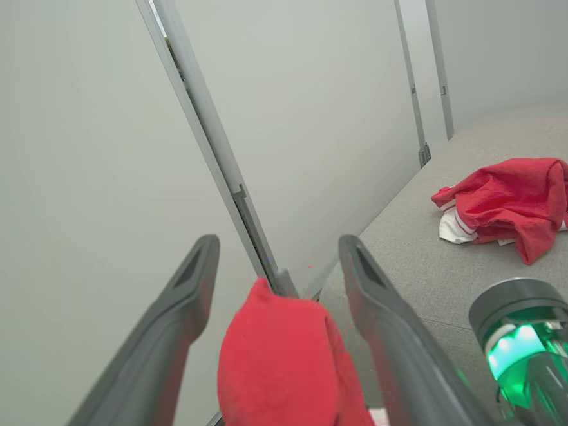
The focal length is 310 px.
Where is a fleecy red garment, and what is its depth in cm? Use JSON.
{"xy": [523, 195], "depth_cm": 42.3}
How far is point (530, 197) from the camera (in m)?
0.416
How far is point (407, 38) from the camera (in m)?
1.357
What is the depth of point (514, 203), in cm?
43.4
